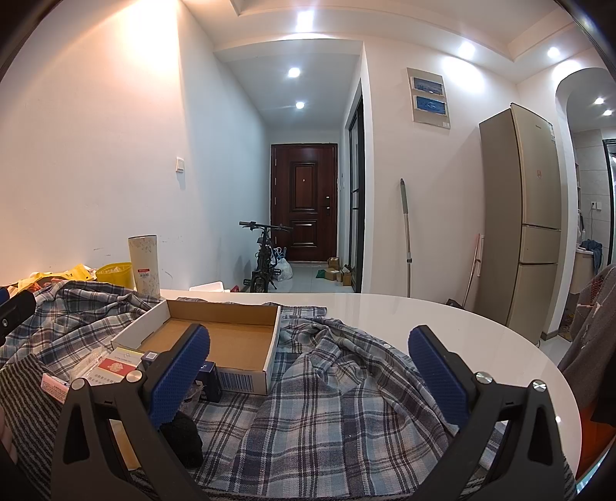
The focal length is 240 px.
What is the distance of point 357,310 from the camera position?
0.519 m

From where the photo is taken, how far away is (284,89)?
7.716ft

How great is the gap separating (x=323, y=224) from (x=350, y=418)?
4141mm

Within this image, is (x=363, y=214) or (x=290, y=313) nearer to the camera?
(x=290, y=313)

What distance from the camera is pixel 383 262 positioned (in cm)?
157.0

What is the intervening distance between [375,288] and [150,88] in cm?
190.9

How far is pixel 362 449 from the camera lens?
16.0 centimetres

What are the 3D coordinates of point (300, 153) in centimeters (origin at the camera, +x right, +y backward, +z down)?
(-11.2, -404.9, -190.7)

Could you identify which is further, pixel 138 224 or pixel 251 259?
pixel 251 259

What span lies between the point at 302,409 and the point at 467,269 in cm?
183.6

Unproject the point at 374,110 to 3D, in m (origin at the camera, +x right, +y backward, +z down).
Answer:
(0.473, -1.392, -1.034)

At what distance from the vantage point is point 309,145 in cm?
401.5

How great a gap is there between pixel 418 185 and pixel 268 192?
10.000 feet

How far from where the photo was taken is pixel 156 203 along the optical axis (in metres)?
1.107

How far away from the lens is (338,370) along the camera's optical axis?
0.277 meters

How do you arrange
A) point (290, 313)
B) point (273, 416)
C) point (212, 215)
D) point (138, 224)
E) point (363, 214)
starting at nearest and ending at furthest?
point (273, 416) < point (290, 313) < point (138, 224) < point (212, 215) < point (363, 214)

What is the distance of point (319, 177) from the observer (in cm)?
411.2

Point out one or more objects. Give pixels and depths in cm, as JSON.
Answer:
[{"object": "worktop", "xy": [443, 320], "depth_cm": 43.8}]
